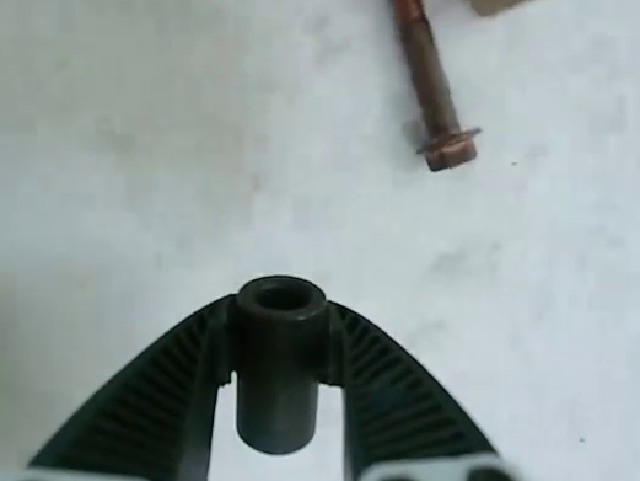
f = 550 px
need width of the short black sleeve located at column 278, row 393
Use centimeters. Around 1.9 cm
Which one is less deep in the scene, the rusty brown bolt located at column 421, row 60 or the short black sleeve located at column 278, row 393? The short black sleeve
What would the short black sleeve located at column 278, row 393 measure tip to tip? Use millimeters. Around 40 mm
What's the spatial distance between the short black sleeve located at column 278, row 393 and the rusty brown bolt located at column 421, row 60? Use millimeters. Around 113 mm
